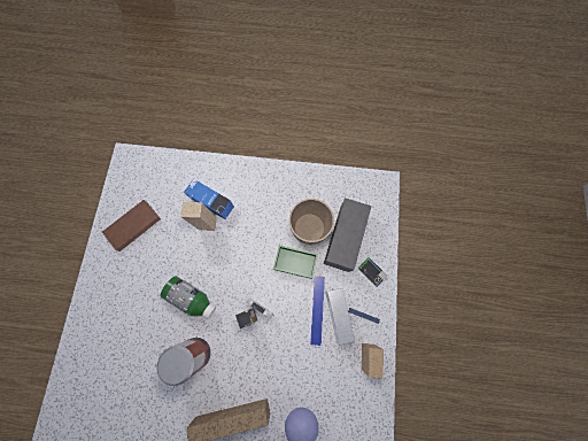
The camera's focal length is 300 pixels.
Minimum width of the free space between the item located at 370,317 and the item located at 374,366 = 4.3 cm
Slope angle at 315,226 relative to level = 0 degrees
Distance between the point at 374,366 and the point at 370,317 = 10.6 cm
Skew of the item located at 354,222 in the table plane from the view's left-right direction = 72 degrees
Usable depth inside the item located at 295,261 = 2.5 cm
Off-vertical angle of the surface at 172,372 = 90 degrees
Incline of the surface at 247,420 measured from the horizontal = 1 degree
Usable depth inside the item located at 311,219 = 7.7 cm
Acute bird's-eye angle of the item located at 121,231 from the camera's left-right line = 42 degrees
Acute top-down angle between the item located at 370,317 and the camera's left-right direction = 21 degrees
